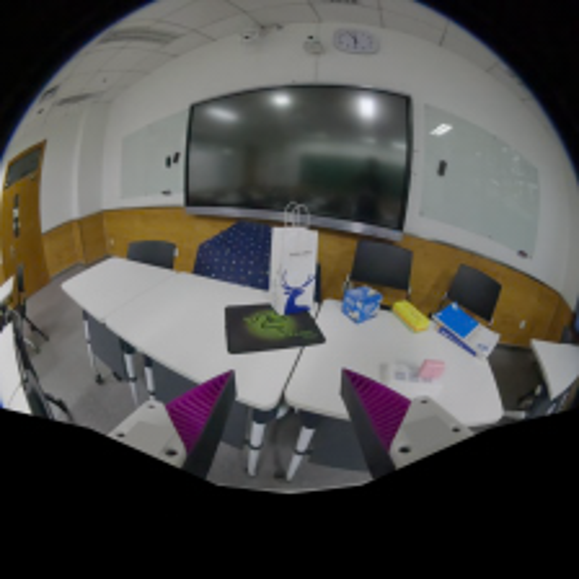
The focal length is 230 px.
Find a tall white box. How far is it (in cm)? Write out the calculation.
Location: (293, 267)
Edges: (293, 226), (293, 311)
Span in pixels = 311 - 226 = 85 px
Actual span ~ 29.0 cm
Depth = focal length * actual span / span in pixels = 230 * 29.0 / 85 = 78.5 cm
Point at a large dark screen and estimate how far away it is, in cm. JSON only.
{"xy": [298, 156], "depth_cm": 145.9}
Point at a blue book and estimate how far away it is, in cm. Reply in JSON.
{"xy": [466, 326], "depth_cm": 71.1}
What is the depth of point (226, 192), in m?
1.761
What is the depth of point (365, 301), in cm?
74.4
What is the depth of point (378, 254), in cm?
146.9
